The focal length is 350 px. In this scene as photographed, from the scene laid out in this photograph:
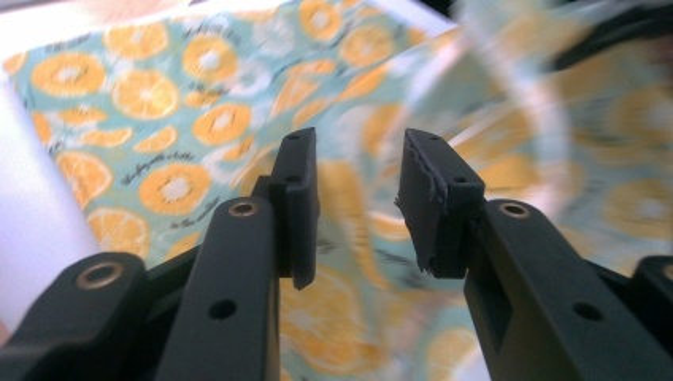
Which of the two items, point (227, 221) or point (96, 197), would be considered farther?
point (96, 197)

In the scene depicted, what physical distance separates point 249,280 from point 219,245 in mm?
13

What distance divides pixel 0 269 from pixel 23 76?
0.183m

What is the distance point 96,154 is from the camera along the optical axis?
0.256 metres

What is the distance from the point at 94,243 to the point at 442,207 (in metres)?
0.229

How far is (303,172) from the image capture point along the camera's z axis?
90 millimetres

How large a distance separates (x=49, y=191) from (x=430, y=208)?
0.873 feet

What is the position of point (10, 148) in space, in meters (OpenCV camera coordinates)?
(-0.239, -0.031, 0.250)

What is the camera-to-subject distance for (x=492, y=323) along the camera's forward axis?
0.069 m

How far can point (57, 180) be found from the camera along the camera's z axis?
9.53 inches

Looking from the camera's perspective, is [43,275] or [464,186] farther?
[43,275]

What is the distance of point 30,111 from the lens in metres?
0.272

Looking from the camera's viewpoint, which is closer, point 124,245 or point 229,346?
point 229,346

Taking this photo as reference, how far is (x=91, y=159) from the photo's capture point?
253 millimetres

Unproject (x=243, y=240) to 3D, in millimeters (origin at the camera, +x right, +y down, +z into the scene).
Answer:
(-19, 10, 70)

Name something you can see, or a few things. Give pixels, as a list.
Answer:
- bag [159, 102]

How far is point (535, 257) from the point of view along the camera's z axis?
6.2 cm

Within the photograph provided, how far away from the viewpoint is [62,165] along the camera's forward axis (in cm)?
24.6
